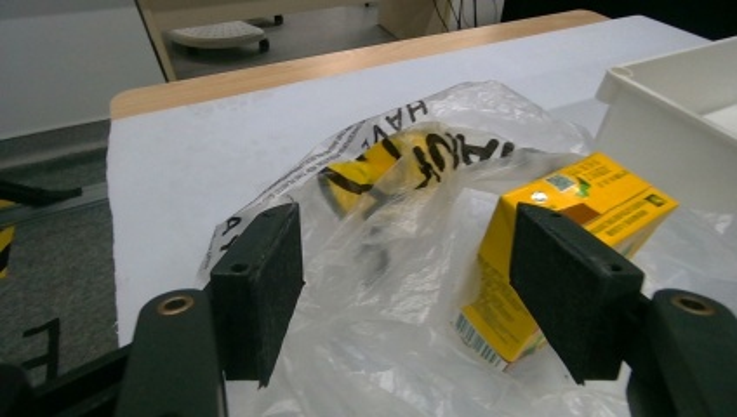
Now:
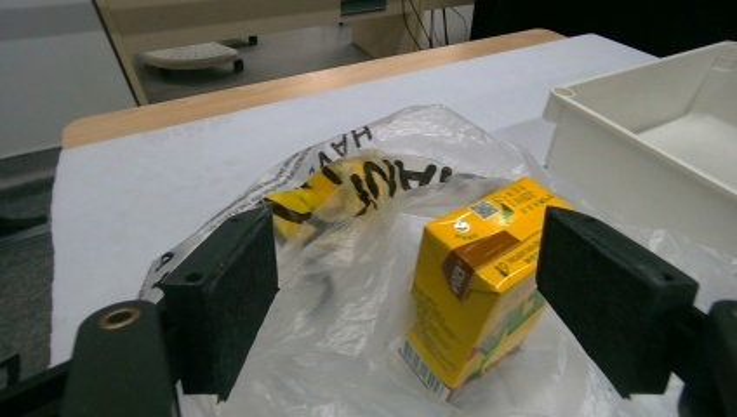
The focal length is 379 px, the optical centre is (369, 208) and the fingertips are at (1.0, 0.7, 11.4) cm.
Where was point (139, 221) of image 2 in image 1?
[192, 190]
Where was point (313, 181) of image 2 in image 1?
[370, 154]
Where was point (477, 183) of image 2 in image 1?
[542, 158]
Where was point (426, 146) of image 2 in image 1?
[482, 122]
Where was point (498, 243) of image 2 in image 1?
[577, 215]
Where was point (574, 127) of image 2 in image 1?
[630, 107]
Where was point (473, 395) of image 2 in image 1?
[525, 371]
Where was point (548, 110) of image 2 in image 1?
[602, 90]
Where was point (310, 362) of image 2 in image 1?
[367, 331]
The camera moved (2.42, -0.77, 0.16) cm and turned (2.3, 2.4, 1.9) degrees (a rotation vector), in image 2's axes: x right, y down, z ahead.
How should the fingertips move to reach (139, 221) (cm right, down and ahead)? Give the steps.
Match in image 1: (192, 190)
Lens distortion: small
Without the rotation = (192, 190) rotated by (-2.3, -2.4, -1.9) degrees = (172, 211)
Disparity in x = 172 - 139 = 33 px
Pixels from centre = 172 - 369 = -197 px
Depth = (focal length * move right - pixels from centre * move ahead) / disparity = (379 * 2.42 - (-197) * 0.16) / 33 = (917.18 - (-31.52)) / 33 = 948.7 / 33 = 28.7 cm
Right of the camera = (x - centre x) * depth / focal length = (139 - 369) * 28.7 / 379 = -17.4 cm
Down from the camera = (y - centre y) * depth / focal length = (221 - 208) * 28.7 / 379 = 1.0 cm
Offset = (right, down, depth) - fingertips = (-17.4, 1.0, 28.7) - (1.0, 0.7, 11.4) = (-18.4, 0.3, 17.3) cm
Between the fingers? no
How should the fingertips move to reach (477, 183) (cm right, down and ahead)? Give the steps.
Match in image 1: (542, 158)
Lens distortion: small
Without the rotation = (542, 158) rotated by (-2.3, -2.4, -1.9) degrees = (521, 169)
Disparity in x = 521 - 477 = 44 px
Pixels from centre = 521 - 369 = 152 px
Depth = (focal length * move right - pixels from centre * move ahead) / disparity = (379 * 2.42 - 152 * 0.16) / 44 = (917.18 - 24.32) / 44 = 892.86 / 44 = 20.3 cm
Right of the camera = (x - centre x) * depth / focal length = (477 - 369) * 20.3 / 379 = 5.8 cm
Down from the camera = (y - centre y) * depth / focal length = (183 - 208) * 20.3 / 379 = -1.3 cm
Offset = (right, down, depth) - fingertips = (5.8, -1.3, 20.3) - (1.0, 0.7, 11.4) = (4.8, -2.0, 8.9) cm
Between the fingers? no
